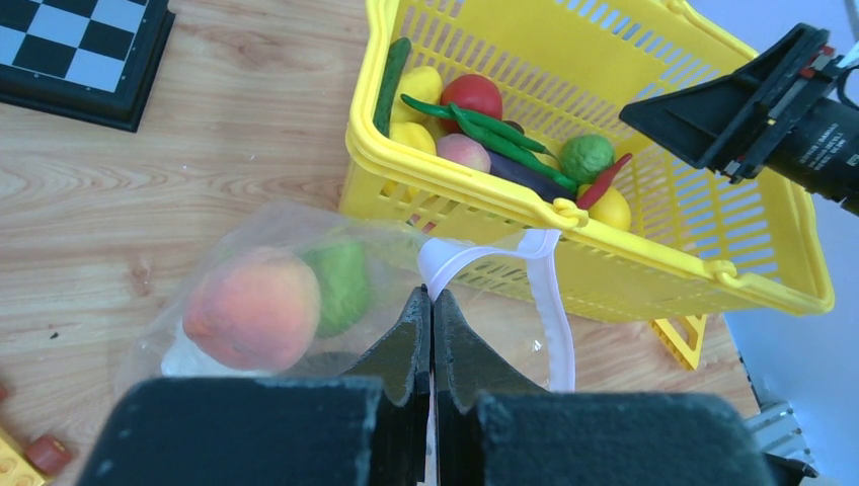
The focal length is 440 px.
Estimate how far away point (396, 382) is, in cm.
7.6
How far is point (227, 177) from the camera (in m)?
0.44
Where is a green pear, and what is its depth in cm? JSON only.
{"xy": [342, 284], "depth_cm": 33.0}
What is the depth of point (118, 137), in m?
0.41
